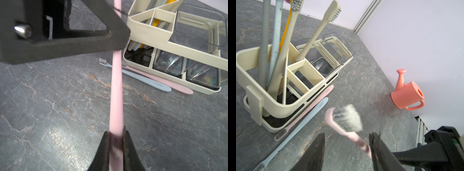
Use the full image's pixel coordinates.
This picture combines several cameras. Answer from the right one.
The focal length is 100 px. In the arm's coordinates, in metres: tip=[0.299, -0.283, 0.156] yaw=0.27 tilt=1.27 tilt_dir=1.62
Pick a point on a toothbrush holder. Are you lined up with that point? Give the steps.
Toothbrush holder: at (250, 58)
Spot straight below the gripper: (303, 156)
Error right in the picture ≈ -0.115 m
Error up in the picture ≈ 0.071 m
Picture right, in the arm's axes = (cos(yaw), sin(yaw)) = (cos(0.27), sin(0.27)) = (0.964, 0.267)
Picture up, in the arm's axes = (-sin(yaw), cos(yaw)) = (-0.267, 0.964)
Move = error right × picture right + error up × picture up = -0.115 × (0.964, 0.267) + 0.071 × (-0.267, 0.964) = (-0.130, 0.038) m
New position = tip + move = (0.299, -0.283) + (-0.130, 0.038) = (0.169, -0.245) m
Distance to move = √((-0.130)² + 0.038²) = 0.135 m
Lined up (within 0.02 m)? 0.135 ≥ 0.02, so no
